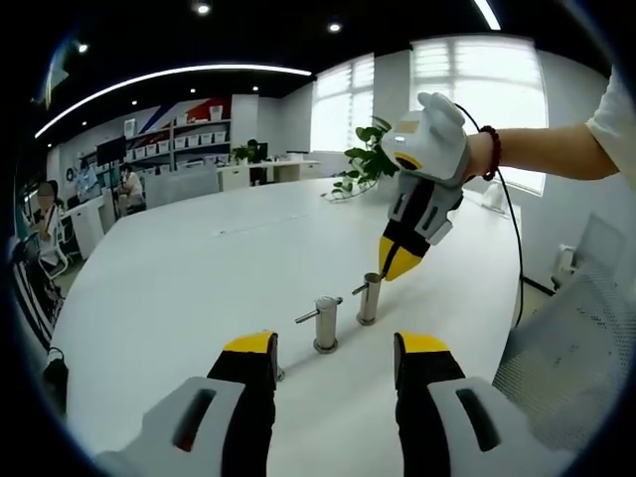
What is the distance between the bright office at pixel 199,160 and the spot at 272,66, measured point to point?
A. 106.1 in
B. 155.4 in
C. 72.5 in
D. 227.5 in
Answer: A. 106.1 in
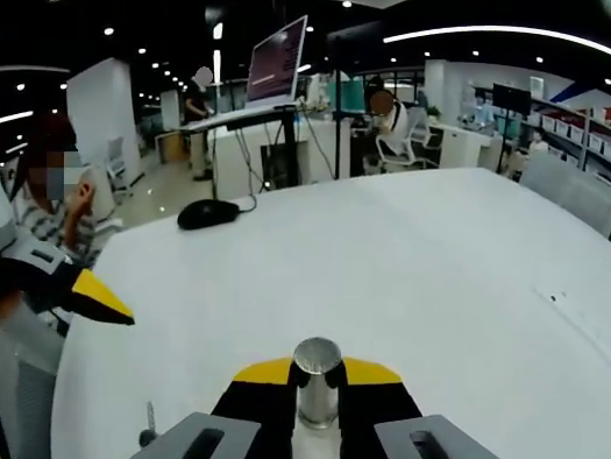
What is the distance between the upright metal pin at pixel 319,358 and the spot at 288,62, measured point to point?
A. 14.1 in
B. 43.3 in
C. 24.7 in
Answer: C. 24.7 in
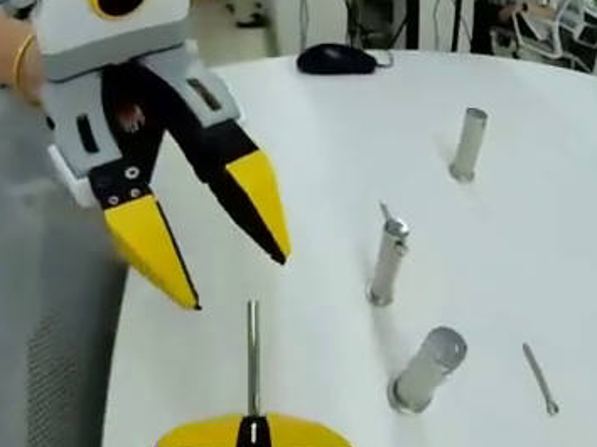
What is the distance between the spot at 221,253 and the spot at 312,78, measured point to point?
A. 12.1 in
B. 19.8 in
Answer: A. 12.1 in
